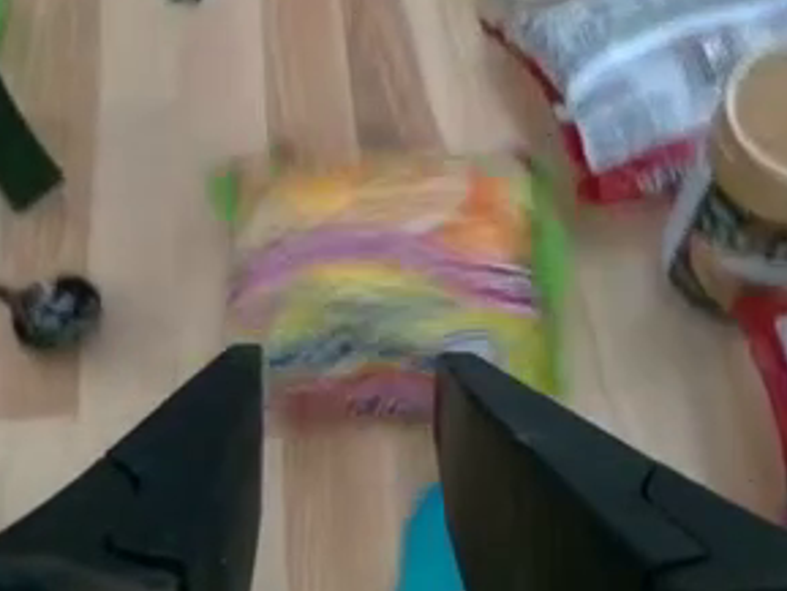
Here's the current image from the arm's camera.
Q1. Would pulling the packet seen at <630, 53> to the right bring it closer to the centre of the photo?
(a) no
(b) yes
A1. a

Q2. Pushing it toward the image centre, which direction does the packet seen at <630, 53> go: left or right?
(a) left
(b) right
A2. a

